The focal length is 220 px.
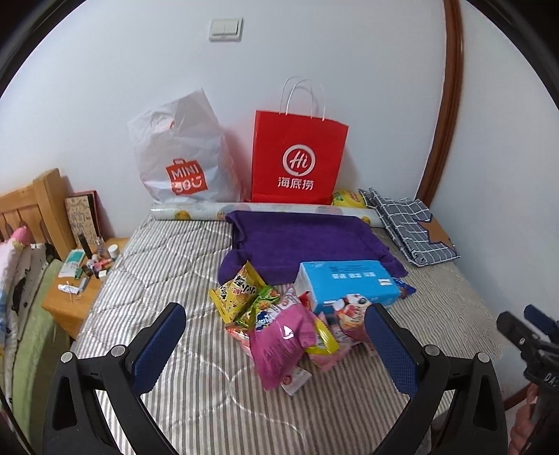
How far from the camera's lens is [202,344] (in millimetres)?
253

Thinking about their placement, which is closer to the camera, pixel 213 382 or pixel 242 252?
pixel 213 382

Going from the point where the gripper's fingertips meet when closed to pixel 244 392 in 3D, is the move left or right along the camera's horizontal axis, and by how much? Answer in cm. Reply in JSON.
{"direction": "left", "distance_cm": 3.5}

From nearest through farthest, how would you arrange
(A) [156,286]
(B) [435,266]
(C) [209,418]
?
1. (C) [209,418]
2. (A) [156,286]
3. (B) [435,266]

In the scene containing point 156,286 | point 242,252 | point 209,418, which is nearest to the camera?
point 209,418

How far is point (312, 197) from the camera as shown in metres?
0.585

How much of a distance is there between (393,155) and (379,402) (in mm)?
742

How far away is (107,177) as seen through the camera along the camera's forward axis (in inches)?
21.67

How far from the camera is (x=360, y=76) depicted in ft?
1.521

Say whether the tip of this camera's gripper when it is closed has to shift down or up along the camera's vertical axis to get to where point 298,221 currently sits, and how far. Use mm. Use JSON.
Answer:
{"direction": "up", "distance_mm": 88}

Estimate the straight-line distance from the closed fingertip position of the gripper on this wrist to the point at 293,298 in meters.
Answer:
0.121

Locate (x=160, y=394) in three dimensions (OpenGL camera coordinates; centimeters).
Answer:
(-13.6, -17.9, -18.0)

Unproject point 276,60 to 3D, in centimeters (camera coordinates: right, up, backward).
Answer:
(0.4, 49.8, -42.7)

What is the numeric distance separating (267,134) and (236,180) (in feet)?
0.481

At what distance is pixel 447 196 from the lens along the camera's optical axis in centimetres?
61.2

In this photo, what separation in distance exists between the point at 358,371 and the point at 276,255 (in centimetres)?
26.7

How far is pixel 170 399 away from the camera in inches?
7.07

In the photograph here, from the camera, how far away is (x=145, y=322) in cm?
26.3

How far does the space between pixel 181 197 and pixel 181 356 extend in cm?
38.8

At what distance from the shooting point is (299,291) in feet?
1.121

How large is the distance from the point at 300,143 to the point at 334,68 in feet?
0.922

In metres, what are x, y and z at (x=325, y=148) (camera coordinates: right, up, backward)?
(0.129, 0.242, -0.503)

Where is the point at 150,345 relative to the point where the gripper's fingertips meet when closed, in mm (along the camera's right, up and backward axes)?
(-50, -6, 62)

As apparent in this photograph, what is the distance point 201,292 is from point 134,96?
594 mm

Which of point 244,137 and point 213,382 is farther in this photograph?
point 244,137

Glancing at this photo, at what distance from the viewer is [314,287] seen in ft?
0.956

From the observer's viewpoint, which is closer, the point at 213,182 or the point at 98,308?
the point at 98,308
